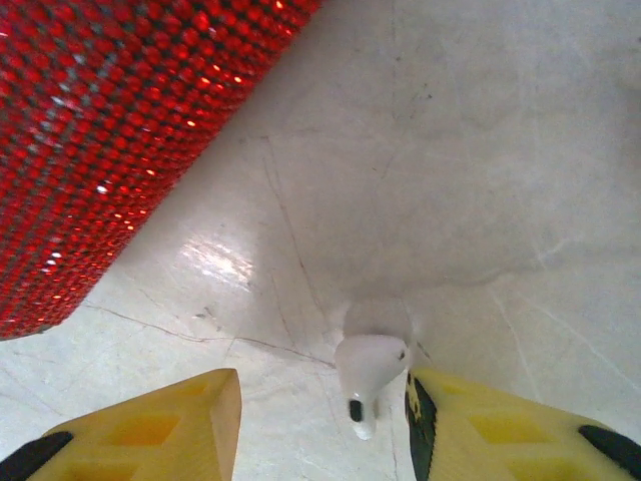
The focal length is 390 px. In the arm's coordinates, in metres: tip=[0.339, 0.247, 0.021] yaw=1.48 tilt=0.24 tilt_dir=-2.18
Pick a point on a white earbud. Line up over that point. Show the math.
White earbud: at (371, 360)
Spot straight below the gripper: (329, 367)
Error right in the image: about 0.011 m
Error up in the image: about 0.010 m
Image right, in the arm's axes = (cos(yaw), sin(yaw)) = (cos(1.48), sin(1.48)) = (0.091, 0.996)
Image up, in the arm's axes = (-sin(yaw), cos(yaw)) = (-0.996, 0.091)
Move = error right * image right + error up * image up = 0.011 * (0.091, 0.996) + 0.010 * (-0.996, 0.091) = (-0.009, 0.012) m
Target = tip + move = (0.339, 0.247) + (-0.009, 0.012) = (0.330, 0.259) m
Length of the move = sqrt((-0.009)^2 + 0.012^2) = 0.015 m
Lined up before the move (within 0.02 m)? 0.015 < 0.02, so yes
